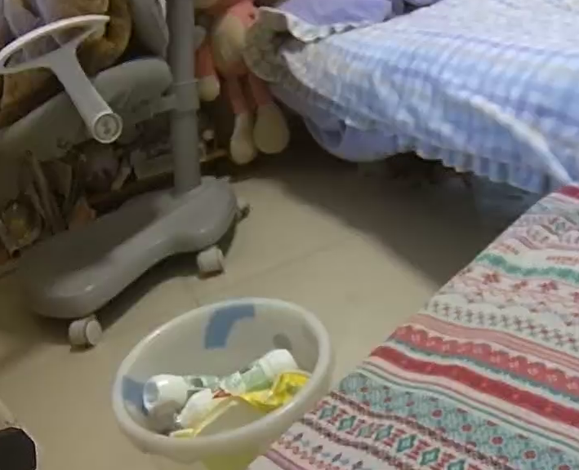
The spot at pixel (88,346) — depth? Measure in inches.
About 45.2in.
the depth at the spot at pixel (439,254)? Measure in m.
Somewhere near 1.150m.
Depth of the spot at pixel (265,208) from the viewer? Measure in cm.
That's 160.6cm.
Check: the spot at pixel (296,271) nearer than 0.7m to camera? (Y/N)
N
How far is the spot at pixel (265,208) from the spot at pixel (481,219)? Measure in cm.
That's roughly 63.0cm.
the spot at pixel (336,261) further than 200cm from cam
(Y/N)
N
